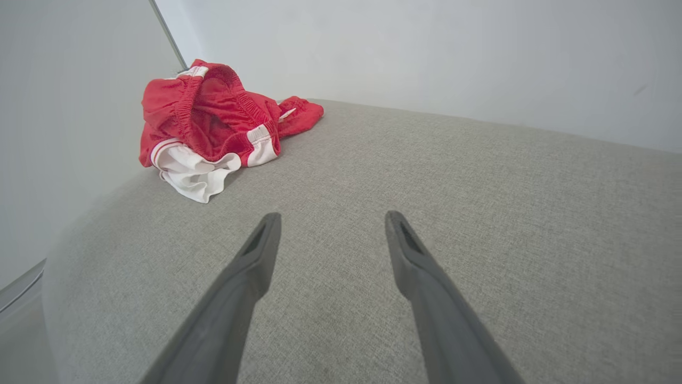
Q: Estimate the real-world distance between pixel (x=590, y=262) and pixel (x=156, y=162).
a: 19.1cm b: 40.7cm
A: b: 40.7cm
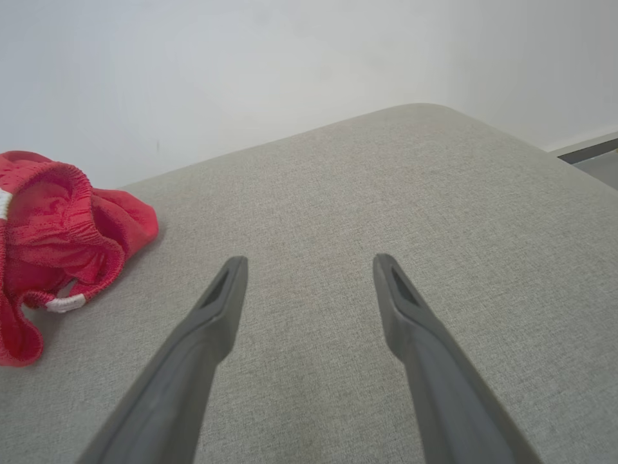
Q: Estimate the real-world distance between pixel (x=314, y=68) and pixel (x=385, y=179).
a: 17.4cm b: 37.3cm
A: b: 37.3cm
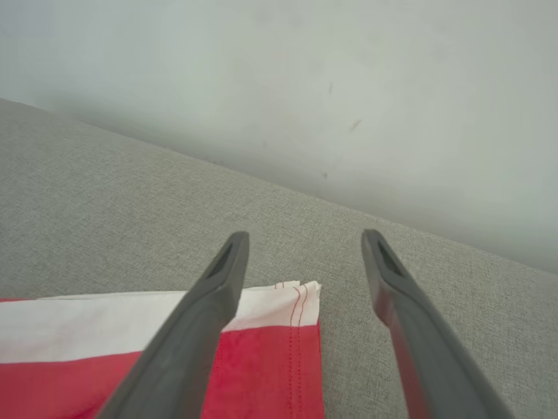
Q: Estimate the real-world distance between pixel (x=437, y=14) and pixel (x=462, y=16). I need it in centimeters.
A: 1.9cm
